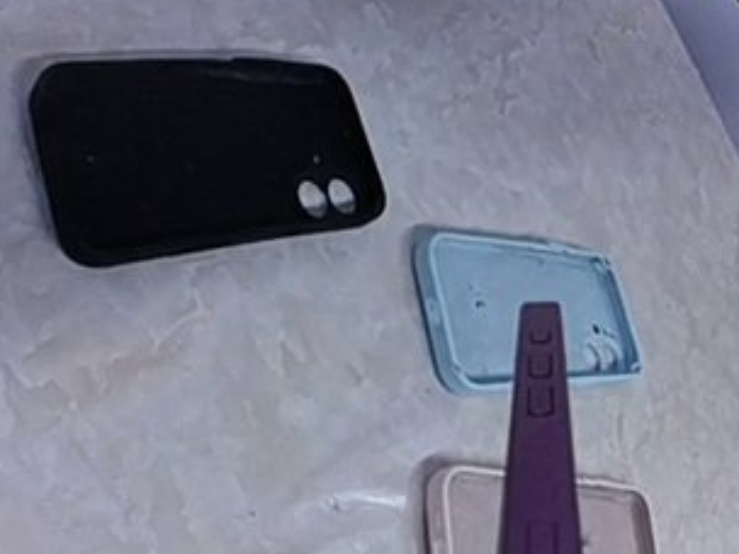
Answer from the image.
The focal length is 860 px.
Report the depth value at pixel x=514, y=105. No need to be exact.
Roughly 49 centimeters from the viewpoint.
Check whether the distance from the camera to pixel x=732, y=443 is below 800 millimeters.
yes
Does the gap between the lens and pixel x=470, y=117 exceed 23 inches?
no
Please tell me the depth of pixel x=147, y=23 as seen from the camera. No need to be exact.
It's roughly 34 centimeters from the lens.
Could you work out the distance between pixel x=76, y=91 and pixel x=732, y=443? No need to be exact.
Somewhere around 45 centimeters.
